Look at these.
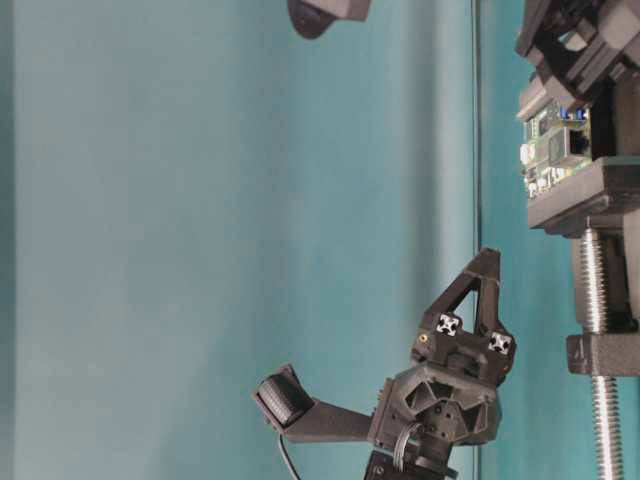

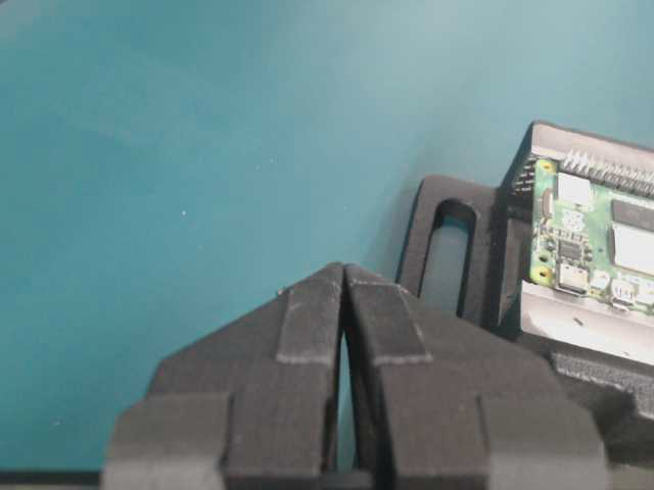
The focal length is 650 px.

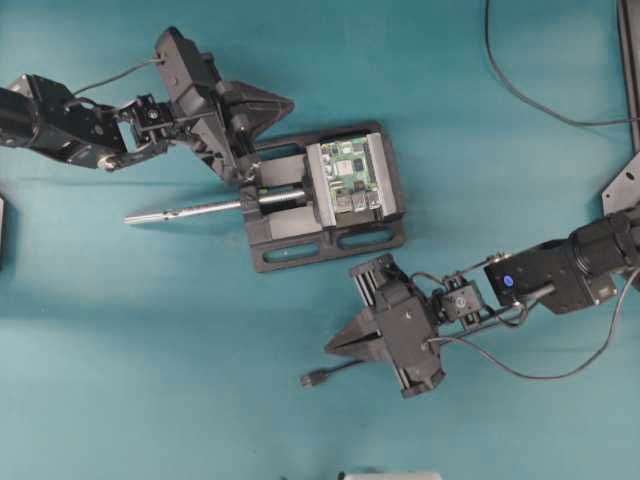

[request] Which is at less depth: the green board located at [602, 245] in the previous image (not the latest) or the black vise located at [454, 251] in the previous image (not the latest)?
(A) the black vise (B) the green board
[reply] B
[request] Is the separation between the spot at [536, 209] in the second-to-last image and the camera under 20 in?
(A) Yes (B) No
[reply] A
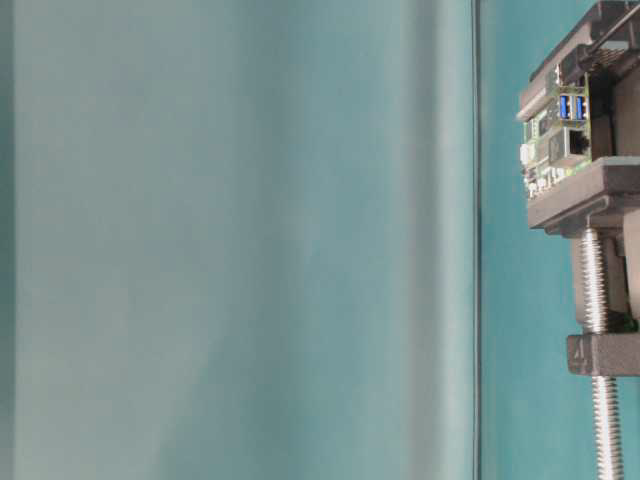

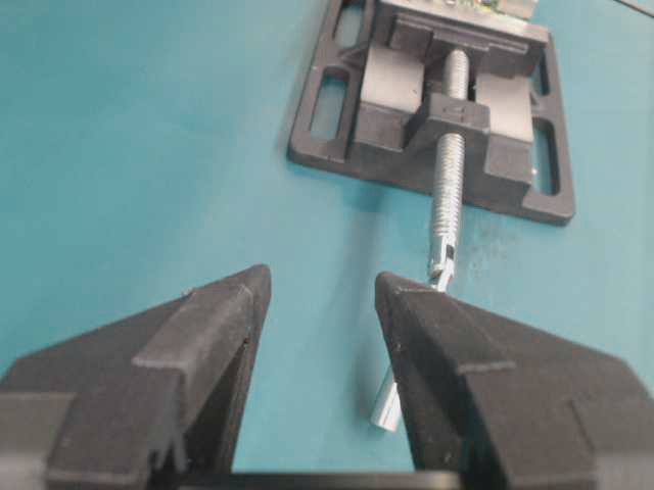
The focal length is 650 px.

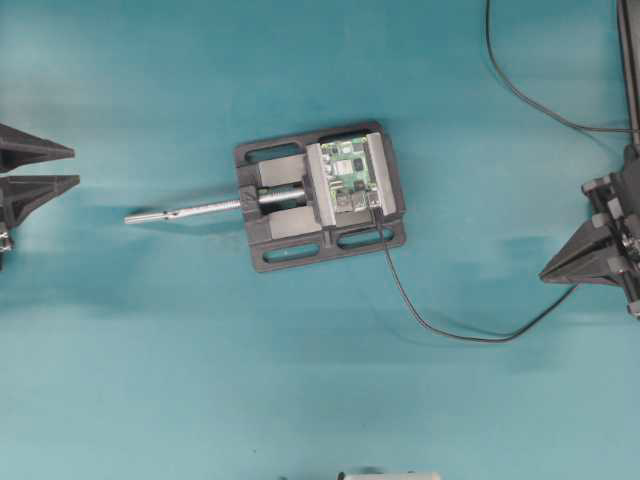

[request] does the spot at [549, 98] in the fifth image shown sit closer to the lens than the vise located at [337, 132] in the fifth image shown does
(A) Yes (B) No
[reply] B
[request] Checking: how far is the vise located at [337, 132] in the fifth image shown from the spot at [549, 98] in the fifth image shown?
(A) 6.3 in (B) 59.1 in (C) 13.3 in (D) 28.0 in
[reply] A
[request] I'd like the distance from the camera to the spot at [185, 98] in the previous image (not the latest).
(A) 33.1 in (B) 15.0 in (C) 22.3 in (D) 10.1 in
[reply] B
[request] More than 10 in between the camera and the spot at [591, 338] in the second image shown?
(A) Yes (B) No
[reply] B
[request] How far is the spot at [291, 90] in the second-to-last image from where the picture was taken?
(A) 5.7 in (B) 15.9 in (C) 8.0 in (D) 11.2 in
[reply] B
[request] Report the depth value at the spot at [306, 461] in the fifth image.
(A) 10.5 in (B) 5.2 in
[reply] A
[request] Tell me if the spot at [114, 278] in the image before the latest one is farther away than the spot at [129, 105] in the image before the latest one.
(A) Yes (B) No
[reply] B
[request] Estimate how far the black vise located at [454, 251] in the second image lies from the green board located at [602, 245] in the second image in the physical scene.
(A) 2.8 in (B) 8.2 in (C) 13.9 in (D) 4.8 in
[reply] A
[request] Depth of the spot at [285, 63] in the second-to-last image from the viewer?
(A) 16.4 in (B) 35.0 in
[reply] A
